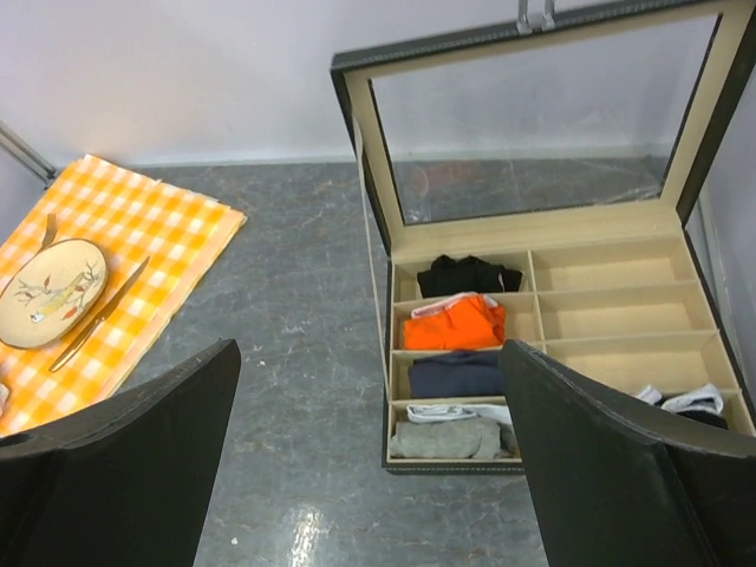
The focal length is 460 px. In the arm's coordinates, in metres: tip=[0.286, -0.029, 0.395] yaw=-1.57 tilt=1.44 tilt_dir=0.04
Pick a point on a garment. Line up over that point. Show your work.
Garment: at (450, 277)
Going straight down, the gripper lands at: (459, 504)
Error right in the picture ≈ 0.017 m
Error up in the picture ≈ 0.235 m
Picture right, in the arm's axes = (cos(yaw), sin(yaw)) = (cos(-1.57), sin(-1.57)) = (0.001, -1.000)
Picture up, in the arm's axes = (-sin(yaw), cos(yaw)) = (1.000, 0.001)
Move = error right * picture right + error up * picture up = 0.017 * (0.001, -1.000) + 0.235 * (1.000, 0.001) = (0.235, -0.017) m
Goal = tip + move = (0.286, -0.029) + (0.235, -0.017) = (0.521, -0.046) m
Distance to move = sqrt(0.235^2 + (-0.017)^2) = 0.236 m
Lined up before moving (within 0.02 m)? 0.236 >= 0.02, so no
